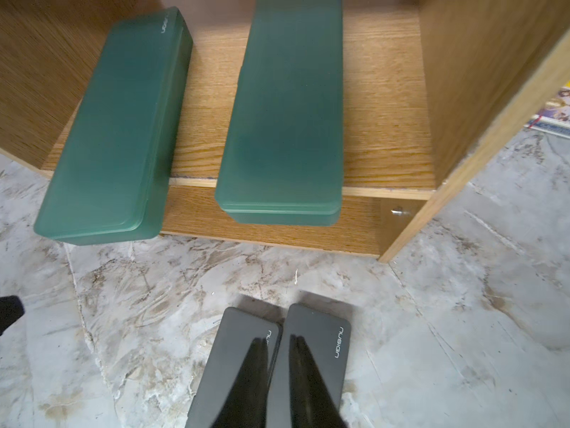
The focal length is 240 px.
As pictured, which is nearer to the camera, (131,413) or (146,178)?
(146,178)

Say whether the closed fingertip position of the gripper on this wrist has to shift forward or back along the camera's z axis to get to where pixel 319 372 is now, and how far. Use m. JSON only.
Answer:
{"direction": "back", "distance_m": 0.020}

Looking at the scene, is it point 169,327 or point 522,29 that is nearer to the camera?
point 522,29

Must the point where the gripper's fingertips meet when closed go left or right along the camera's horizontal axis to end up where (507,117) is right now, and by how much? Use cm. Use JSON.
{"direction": "right", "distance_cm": 8.4}

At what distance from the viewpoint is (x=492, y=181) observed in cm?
31.0

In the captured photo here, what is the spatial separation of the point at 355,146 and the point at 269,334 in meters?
0.20

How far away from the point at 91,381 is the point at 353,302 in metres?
0.33

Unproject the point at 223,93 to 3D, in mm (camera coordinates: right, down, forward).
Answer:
(-51, -92, 195)

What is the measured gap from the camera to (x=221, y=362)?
0.26 metres

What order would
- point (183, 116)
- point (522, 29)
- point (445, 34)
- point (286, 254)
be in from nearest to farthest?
point (522, 29)
point (445, 34)
point (183, 116)
point (286, 254)

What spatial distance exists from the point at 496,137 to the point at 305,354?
110 millimetres

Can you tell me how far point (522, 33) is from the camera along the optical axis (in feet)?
0.27

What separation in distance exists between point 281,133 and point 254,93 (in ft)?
0.12

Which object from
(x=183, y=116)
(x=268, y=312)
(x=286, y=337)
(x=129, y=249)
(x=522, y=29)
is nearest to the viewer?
(x=522, y=29)

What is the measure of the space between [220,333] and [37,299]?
0.31 meters

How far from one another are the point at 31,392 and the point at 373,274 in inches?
17.86

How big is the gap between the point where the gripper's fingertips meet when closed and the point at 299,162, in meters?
0.08

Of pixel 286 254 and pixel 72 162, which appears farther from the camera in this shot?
pixel 286 254

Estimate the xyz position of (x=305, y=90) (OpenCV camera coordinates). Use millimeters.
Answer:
(12, -70, 146)

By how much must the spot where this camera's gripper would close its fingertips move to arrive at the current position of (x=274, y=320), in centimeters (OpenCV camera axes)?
(-1.1, 6.9, 19.2)

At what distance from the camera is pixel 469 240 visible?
0.944 feet

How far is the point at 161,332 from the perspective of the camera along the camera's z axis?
0.988ft

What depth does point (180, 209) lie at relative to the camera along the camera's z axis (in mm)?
340

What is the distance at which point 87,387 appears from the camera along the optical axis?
0.29m

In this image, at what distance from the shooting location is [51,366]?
12.04 inches

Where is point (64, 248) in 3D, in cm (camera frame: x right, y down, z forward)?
(-35.1, 5.1, 37.2)

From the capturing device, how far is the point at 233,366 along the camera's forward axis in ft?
0.83
